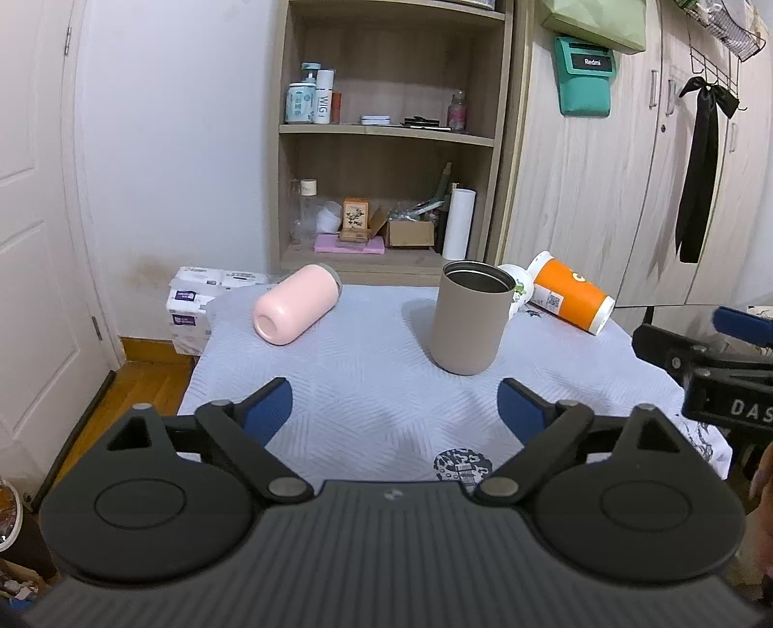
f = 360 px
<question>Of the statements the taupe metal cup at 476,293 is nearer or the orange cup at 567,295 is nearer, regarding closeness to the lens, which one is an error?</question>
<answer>The orange cup is nearer.</answer>
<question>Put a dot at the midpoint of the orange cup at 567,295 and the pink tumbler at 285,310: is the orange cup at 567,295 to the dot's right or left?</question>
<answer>Right.</answer>
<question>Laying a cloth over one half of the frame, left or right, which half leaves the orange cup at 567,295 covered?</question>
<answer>Right.</answer>
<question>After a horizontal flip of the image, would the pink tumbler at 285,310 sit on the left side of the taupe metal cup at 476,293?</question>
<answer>No.</answer>
